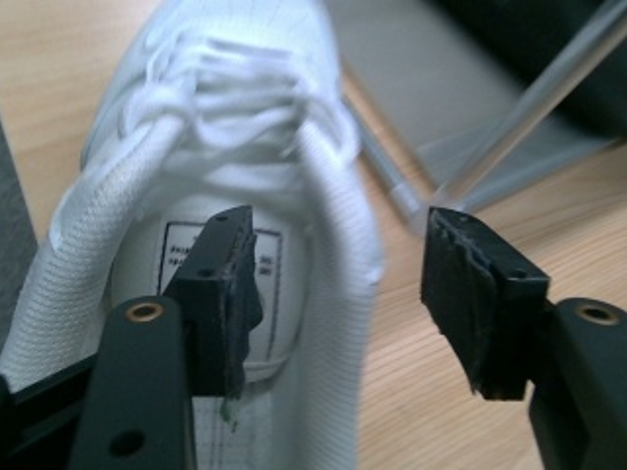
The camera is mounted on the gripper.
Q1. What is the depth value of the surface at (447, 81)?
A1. about 27 cm

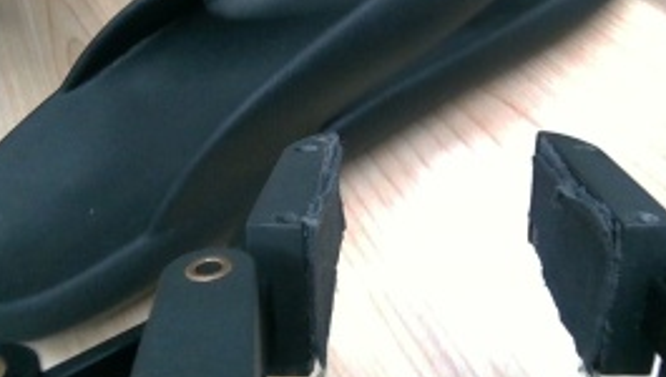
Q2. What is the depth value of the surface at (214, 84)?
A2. about 19 cm

